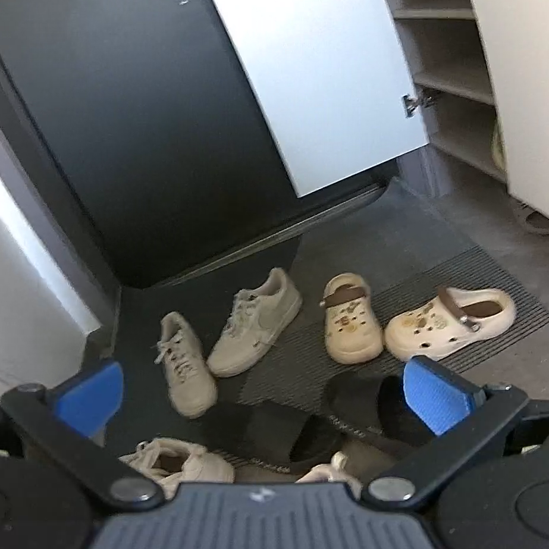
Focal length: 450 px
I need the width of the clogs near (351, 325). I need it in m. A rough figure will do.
0.10 m
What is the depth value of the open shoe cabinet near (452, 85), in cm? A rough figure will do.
83 cm
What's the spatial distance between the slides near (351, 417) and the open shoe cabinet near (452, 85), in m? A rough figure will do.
0.70 m
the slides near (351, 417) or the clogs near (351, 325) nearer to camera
the slides
